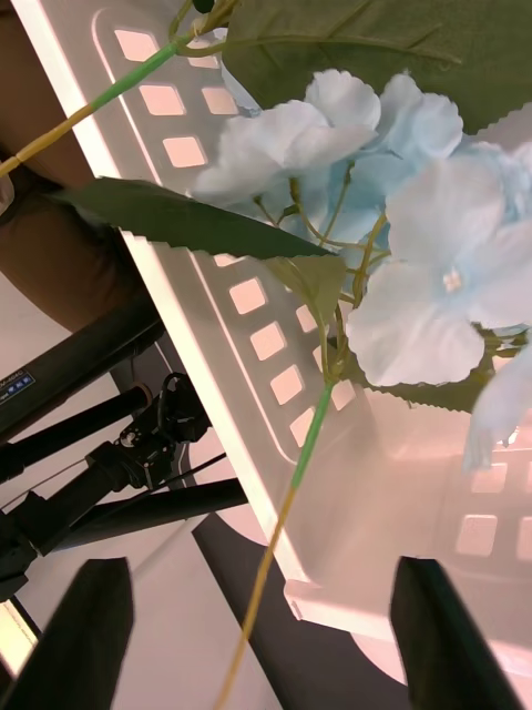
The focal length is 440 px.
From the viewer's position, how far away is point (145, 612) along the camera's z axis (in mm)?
1796

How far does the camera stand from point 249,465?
205 mm

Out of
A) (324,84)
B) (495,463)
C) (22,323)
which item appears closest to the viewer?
(324,84)

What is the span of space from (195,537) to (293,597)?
6.457 ft

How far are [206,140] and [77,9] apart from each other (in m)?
0.07

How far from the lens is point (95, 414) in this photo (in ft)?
1.78

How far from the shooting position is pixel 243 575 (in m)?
1.93

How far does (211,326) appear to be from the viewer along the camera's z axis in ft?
0.66

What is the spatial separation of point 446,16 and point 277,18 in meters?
0.06

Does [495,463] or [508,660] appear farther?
[495,463]

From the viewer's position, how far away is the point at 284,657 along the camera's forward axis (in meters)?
2.07

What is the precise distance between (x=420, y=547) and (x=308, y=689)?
236.7cm

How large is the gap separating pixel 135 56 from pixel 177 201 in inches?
3.24

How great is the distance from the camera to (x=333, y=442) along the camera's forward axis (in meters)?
0.25

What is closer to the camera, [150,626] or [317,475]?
[317,475]

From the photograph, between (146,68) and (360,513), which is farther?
(360,513)

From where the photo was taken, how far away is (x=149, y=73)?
0.640 ft

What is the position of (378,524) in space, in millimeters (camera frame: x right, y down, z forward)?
(61, 90, 229)

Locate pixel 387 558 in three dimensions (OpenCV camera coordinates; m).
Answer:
(0.059, 0.098, 0.208)

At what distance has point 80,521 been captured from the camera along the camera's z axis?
0.42 meters

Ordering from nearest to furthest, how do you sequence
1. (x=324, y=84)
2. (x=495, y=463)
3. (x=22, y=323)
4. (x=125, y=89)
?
(x=324, y=84) → (x=125, y=89) → (x=495, y=463) → (x=22, y=323)

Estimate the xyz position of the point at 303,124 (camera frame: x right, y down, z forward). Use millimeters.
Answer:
(14, -79, 149)

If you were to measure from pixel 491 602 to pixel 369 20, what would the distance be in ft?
0.71
